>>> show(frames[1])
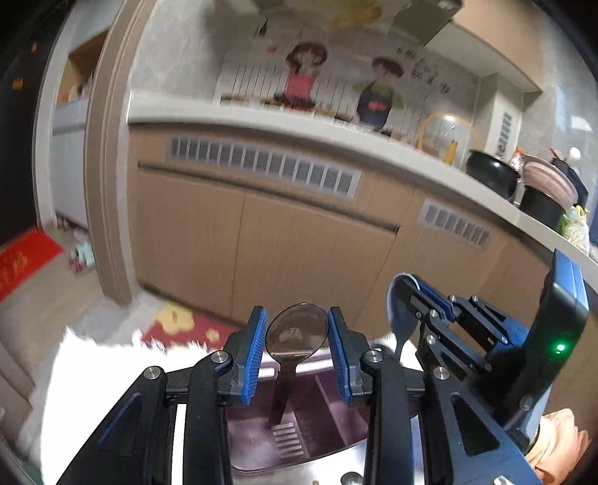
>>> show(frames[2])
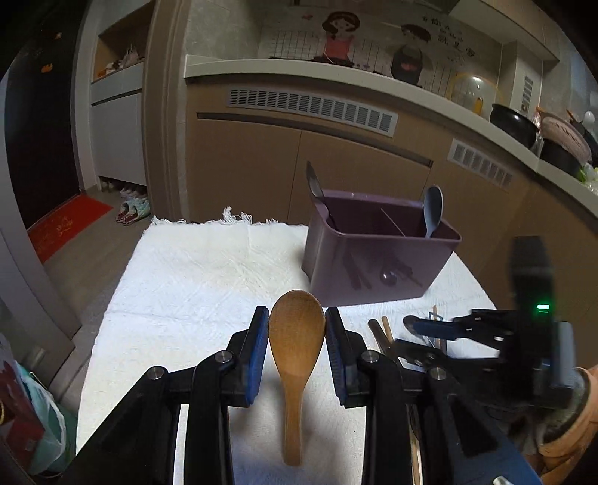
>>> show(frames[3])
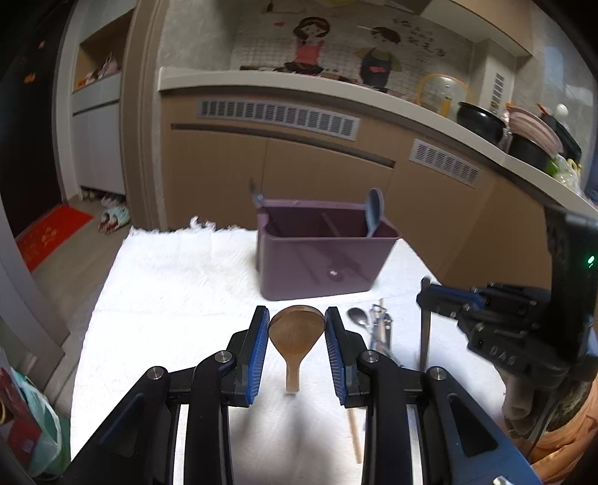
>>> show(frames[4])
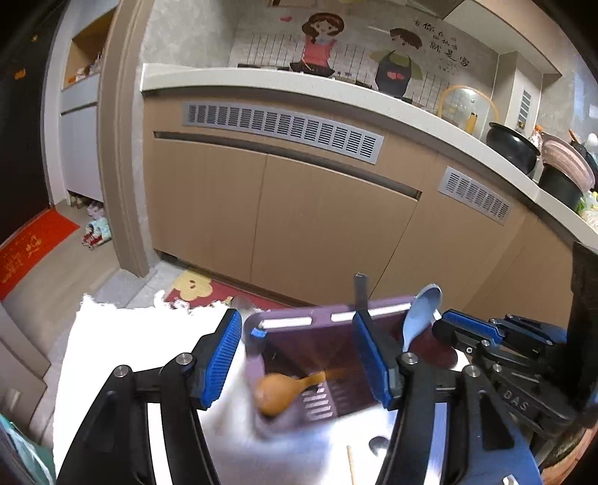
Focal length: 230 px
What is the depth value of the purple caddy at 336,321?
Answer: 184 millimeters
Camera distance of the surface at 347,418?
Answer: 202 millimeters
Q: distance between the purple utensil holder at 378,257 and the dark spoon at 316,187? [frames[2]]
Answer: 95 millimeters
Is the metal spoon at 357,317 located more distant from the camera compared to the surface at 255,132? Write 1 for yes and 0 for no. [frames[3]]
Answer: 0
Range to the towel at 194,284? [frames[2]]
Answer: 254 millimeters
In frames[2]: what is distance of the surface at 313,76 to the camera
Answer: 542 millimeters
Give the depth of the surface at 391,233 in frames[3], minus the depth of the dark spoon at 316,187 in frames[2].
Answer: 83 millimeters
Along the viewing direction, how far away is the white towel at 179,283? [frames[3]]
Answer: 294 millimeters
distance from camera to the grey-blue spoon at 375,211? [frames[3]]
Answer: 331 millimeters
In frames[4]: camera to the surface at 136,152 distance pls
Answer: 627 millimeters
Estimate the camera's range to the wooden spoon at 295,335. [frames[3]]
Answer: 121 millimeters
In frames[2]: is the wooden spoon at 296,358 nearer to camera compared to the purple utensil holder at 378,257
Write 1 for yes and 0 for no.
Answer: 1
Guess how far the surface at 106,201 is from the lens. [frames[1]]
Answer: 585 millimeters
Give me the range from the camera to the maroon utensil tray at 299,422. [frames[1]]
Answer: 207 millimeters
